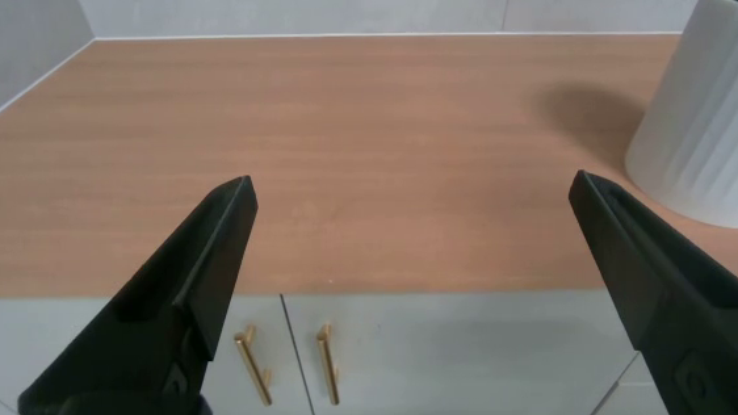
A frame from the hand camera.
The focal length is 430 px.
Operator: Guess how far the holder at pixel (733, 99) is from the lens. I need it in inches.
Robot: ~13.9 inches
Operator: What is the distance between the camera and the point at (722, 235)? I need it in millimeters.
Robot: ~404 millimeters
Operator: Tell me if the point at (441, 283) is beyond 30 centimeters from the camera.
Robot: Yes
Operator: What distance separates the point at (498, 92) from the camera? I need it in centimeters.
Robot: ~63.3 centimeters
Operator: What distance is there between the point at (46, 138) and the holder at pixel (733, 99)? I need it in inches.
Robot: ~28.5 inches
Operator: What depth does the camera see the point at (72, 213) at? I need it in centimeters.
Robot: ~43.3 centimeters
